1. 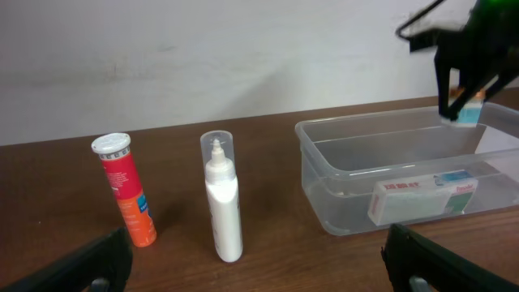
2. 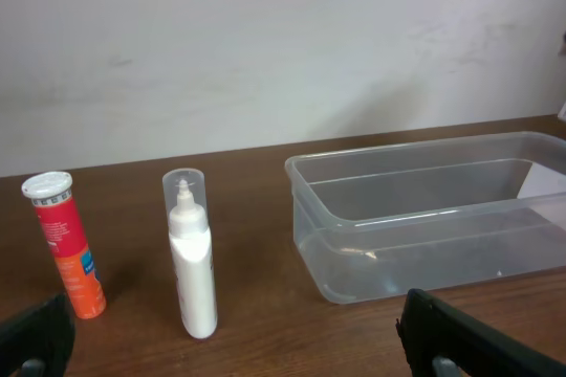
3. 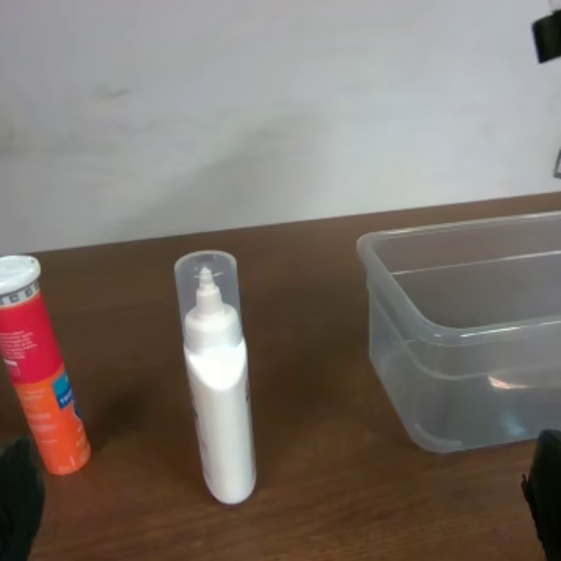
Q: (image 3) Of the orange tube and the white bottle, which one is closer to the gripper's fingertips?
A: white bottle
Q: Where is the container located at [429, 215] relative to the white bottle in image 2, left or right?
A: right
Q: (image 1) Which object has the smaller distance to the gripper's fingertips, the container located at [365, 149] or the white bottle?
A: white bottle
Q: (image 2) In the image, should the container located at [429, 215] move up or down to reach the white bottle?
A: down
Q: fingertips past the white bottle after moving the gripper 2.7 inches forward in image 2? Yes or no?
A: No
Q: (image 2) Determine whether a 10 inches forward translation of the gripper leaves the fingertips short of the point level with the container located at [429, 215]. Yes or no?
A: No
